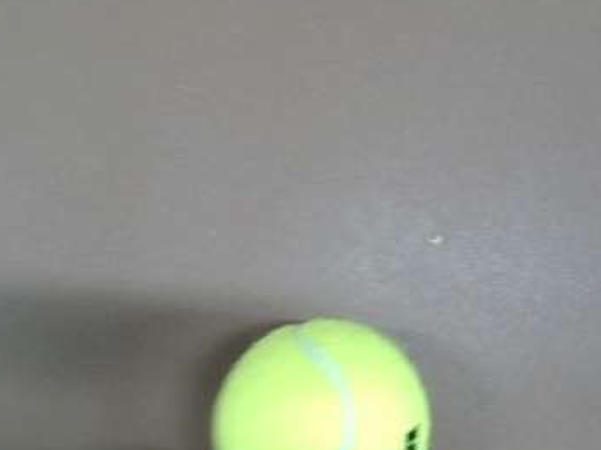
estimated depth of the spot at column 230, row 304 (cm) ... 24.7
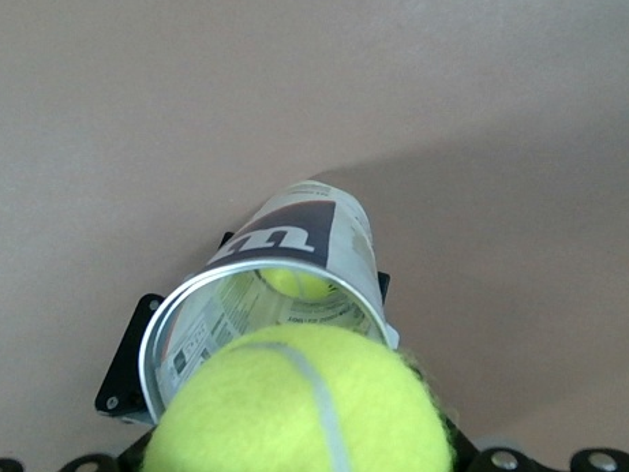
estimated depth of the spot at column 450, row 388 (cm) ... 37.4
